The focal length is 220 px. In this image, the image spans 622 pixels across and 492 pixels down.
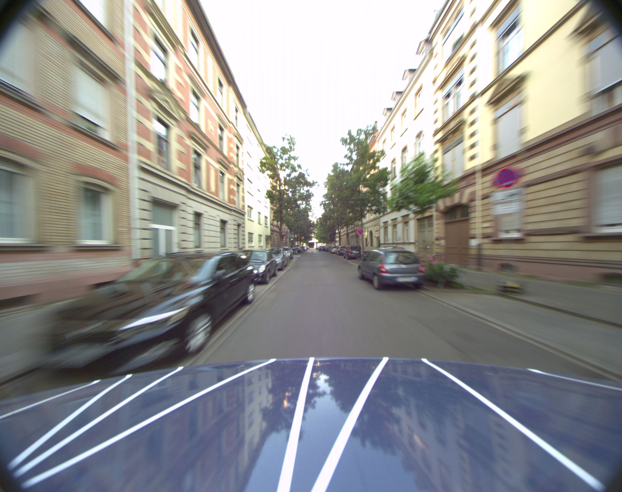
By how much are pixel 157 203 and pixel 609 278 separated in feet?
50.5

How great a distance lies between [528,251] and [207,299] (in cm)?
1124

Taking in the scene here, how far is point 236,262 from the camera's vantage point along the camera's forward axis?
5637 mm

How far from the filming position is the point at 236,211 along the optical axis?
18.0 metres

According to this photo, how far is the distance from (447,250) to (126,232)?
1649 cm

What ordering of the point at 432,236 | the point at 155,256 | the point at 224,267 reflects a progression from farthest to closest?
the point at 432,236, the point at 155,256, the point at 224,267

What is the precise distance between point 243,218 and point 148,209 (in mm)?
11528

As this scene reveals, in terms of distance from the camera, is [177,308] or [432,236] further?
[432,236]

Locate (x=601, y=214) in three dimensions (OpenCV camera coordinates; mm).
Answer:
(8533, -1009, 6439)

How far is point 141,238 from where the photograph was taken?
8.16 metres

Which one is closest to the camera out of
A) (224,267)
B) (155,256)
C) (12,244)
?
(224,267)

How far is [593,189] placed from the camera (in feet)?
21.5

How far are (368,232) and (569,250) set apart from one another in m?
25.6

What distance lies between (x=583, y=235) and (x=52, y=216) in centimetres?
1499

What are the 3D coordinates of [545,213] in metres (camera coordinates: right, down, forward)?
(8.36, -1.26, 7.84)

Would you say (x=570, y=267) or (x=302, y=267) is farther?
(x=302, y=267)

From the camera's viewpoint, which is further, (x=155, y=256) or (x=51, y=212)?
(x=155, y=256)

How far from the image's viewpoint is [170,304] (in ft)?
10.1

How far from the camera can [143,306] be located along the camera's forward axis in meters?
2.95

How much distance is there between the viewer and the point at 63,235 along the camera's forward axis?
228 inches

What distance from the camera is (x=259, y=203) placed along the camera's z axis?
2717 centimetres

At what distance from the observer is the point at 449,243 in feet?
45.1

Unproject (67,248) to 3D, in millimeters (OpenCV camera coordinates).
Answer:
(-6568, -12, 5869)
